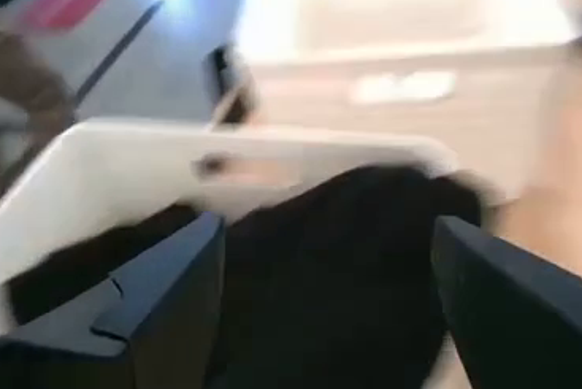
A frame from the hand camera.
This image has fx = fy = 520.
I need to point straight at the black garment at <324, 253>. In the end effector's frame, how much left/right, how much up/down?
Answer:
0.016 m to the right, 0.119 m down
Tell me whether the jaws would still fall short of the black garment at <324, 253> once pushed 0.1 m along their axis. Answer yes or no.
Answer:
yes
